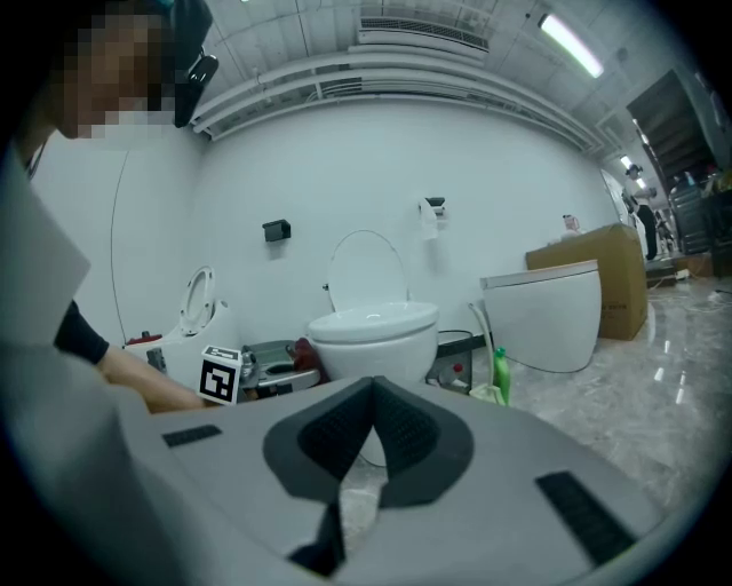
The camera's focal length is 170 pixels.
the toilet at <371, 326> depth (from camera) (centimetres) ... 26.8
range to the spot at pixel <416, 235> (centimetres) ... 117.7
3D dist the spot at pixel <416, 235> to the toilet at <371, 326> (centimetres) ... 106.6
